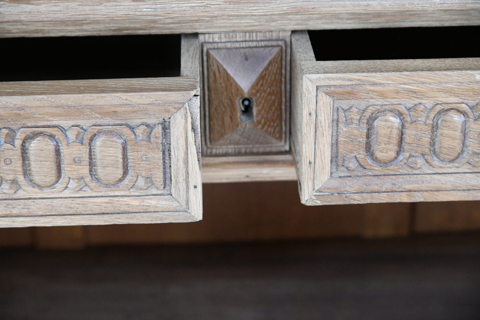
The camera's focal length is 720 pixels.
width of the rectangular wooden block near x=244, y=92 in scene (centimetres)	9.3
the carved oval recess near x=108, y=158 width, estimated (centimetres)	3.5
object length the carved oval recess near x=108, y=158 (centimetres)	5.3
